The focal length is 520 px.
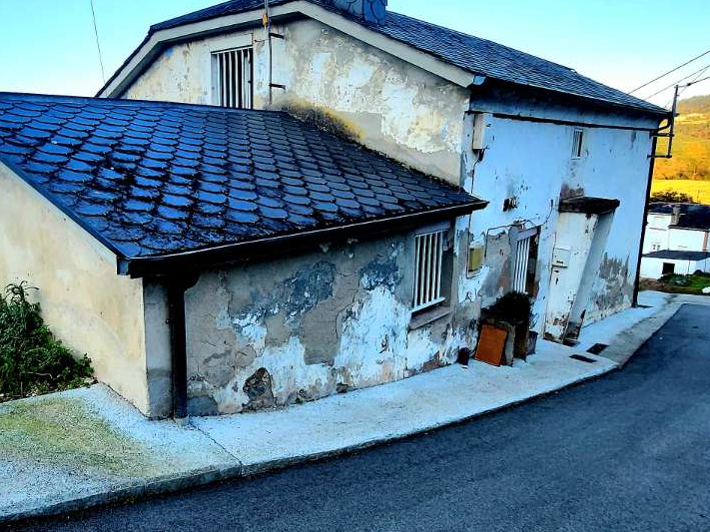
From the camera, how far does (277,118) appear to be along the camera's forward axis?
8.74 meters

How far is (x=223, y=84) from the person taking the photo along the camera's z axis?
382 inches

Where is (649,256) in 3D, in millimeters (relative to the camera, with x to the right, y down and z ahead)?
(18607, -676, 40280)

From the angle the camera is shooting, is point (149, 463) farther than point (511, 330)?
No

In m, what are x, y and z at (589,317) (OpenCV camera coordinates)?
(5.15, 1.22, 13.77)

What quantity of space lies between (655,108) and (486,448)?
1141 cm

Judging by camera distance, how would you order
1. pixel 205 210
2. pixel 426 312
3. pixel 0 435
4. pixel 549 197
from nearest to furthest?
pixel 0 435, pixel 205 210, pixel 426 312, pixel 549 197

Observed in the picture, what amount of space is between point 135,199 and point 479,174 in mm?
5347

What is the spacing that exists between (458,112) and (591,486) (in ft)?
16.2

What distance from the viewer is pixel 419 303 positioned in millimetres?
7834

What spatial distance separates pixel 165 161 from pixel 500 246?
5900 mm

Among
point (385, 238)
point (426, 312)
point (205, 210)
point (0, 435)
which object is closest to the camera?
point (0, 435)

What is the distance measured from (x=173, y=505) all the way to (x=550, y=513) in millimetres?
2868

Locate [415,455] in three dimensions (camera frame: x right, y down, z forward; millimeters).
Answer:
(473, 1776, 5100)

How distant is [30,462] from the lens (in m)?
3.47

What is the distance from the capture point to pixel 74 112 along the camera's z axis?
6174 millimetres

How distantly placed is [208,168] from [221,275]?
1.66 metres

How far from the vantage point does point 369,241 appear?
6.36 meters

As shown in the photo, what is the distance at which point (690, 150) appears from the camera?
291ft

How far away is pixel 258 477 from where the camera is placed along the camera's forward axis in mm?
4192

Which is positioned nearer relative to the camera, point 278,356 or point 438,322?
point 278,356

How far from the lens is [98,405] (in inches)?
178

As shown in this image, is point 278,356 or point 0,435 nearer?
point 0,435
